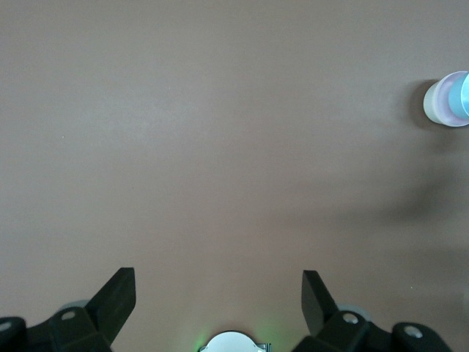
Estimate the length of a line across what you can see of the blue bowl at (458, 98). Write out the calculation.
Physical span: about 7.9 cm
Edge pixels: (458, 78), (458, 116)
Apparent span = 116 - 78 = 38 px
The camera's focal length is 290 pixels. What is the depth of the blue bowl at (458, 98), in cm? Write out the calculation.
Depth = focal length * physical span / apparent span = 290 * 7.9 / 38 = 60.3 cm
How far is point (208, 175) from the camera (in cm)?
69.0
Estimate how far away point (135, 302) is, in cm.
15.3
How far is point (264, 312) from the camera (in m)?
0.732
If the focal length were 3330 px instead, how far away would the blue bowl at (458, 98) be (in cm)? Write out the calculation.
Depth = focal length * physical span / apparent span = 3330 * 7.9 / 38 = 692.3 cm
